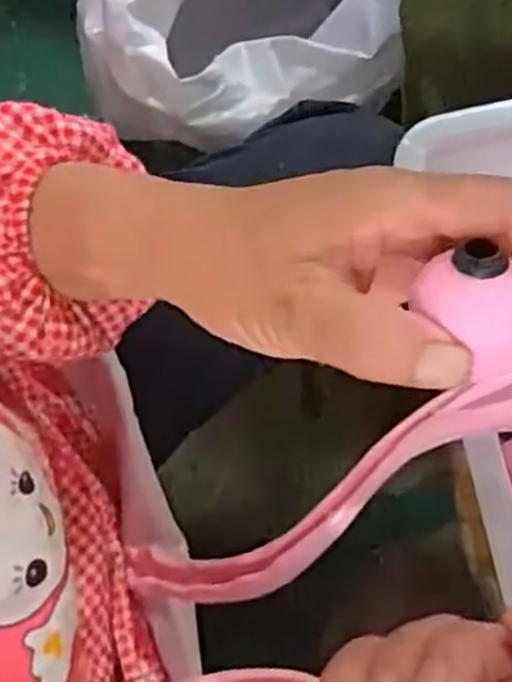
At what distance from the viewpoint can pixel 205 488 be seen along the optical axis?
22.05 inches

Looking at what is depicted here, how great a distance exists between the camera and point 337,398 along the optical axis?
0.543 meters

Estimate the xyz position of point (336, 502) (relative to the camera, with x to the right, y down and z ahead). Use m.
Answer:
(0.036, 0.067, 0.365)

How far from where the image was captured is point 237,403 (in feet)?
1.819

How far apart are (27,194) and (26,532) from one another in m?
0.116

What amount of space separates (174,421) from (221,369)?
46 millimetres

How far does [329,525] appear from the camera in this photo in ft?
1.207

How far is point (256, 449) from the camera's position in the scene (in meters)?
0.557

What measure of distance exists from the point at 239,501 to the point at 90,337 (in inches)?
10.02

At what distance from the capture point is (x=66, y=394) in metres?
0.471

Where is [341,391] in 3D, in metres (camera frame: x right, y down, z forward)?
(0.058, 0.031, 0.543)

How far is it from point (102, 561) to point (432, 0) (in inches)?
14.61

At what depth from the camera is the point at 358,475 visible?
1.180ft

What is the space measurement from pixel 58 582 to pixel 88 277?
0.106 meters

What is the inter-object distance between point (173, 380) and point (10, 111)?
28.1cm

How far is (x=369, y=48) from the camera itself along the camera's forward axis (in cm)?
60.9

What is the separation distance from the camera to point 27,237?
0.303 m

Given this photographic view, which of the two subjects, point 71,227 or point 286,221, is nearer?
point 286,221

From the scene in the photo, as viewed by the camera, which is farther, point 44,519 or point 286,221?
point 44,519

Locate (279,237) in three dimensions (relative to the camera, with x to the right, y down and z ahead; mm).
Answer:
(8, -34, 254)
